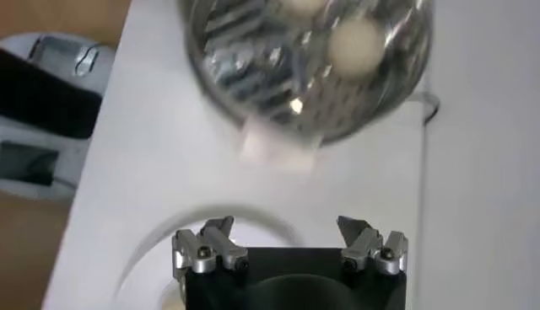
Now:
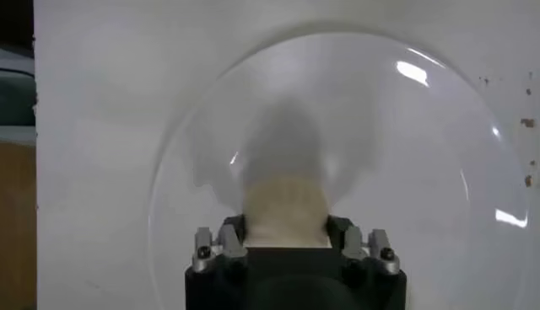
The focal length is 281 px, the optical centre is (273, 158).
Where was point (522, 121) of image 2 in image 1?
hidden
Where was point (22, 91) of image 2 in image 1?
[27, 155]
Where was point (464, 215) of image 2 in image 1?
out of view
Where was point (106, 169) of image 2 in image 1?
[93, 273]
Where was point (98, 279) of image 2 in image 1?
out of view
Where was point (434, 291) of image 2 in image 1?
out of view
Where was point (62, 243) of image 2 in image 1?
out of view
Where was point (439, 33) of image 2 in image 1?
[295, 219]
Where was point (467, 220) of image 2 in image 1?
out of view
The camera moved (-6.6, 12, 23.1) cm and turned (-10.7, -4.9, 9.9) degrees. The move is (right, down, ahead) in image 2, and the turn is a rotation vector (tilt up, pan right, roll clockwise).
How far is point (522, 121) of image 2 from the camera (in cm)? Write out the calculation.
Same point in image 1: hidden, so can't triangulate
Depth by eye ≈ 26.9 cm
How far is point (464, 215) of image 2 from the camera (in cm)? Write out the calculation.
Same point in image 1: out of view, so can't triangulate
Depth by eye ≈ 25.3 cm
